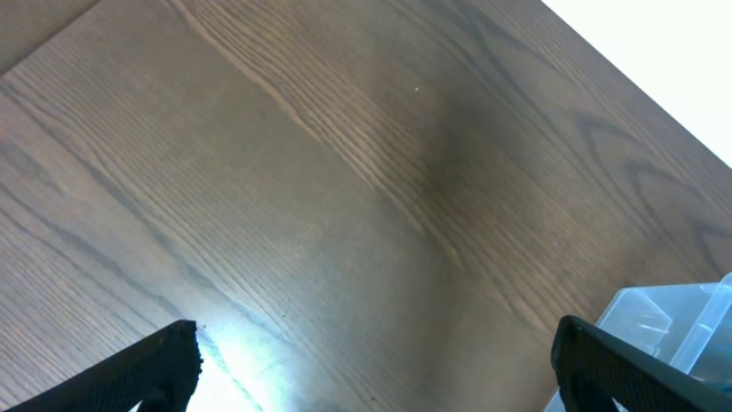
### How far am I from the container at pixel 671,319, measured at the fingertips in centimeters? Round it. Just the number.
41

